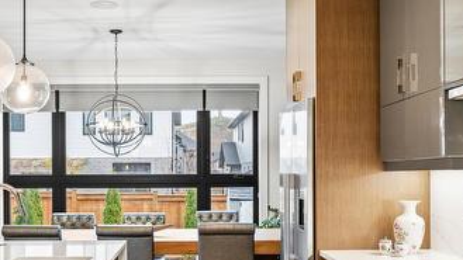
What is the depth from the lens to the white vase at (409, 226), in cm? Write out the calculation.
Opposite edges: (408, 199), (408, 251)
Physical size across the line of sight ≈ 27.4 cm
Size in pixels = 251 - 199 = 52 px
Focal length ≈ 580 px
Distance from the camera = focal length · physical size / size in pixels = 580 · 27.4 / 52 = 305.6 cm
